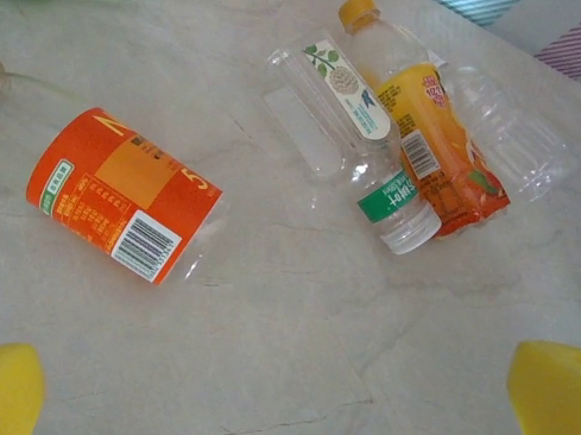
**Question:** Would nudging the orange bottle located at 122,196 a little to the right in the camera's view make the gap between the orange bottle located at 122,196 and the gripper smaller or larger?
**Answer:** smaller

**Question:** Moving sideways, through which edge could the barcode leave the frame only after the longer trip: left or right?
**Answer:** right

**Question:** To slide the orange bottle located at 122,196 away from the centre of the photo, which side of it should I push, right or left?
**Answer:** right

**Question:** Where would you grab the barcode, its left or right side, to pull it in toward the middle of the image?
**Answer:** right

